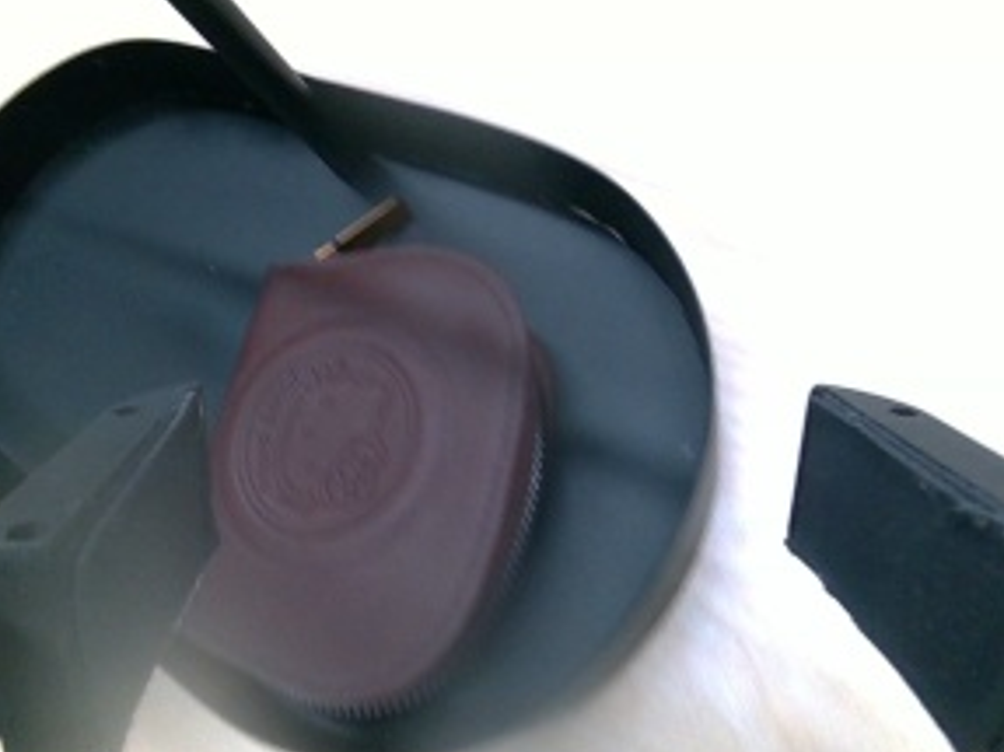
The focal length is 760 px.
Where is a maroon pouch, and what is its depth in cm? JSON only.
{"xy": [376, 484], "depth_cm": 17.2}
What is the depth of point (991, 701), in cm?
6.9
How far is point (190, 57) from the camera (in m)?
0.263
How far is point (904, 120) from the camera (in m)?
0.182
